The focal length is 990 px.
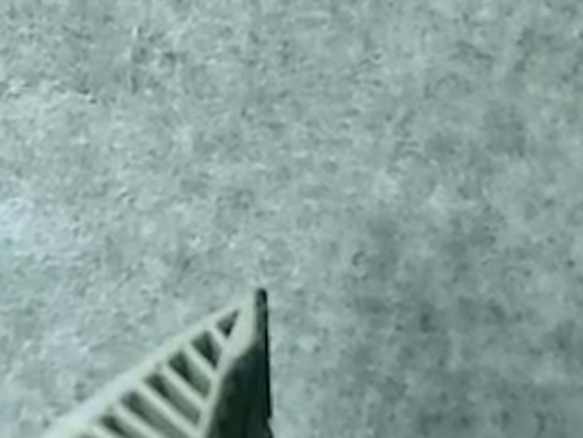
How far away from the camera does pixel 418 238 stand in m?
0.151

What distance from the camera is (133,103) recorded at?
166mm

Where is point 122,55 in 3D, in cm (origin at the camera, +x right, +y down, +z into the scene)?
(-2.8, -2.8, 16.8)

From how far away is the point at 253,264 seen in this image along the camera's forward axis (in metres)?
0.155

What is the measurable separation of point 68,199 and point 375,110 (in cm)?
5.2

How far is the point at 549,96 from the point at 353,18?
35 mm

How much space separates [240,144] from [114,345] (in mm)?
37

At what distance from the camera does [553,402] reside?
14.3cm

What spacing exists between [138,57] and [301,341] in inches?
2.20

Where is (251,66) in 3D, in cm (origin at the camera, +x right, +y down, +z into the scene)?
(-0.7, -2.5, 16.3)

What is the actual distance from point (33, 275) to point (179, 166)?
29 mm

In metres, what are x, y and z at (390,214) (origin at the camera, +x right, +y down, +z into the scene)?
(0.016, -0.001, 0.153)

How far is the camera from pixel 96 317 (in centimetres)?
15.9

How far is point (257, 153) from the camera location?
0.523 feet

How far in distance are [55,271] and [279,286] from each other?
0.037 meters

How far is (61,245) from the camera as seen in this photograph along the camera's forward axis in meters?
0.163

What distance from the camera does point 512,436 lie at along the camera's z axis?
14.3 centimetres

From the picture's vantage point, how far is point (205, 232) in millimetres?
158
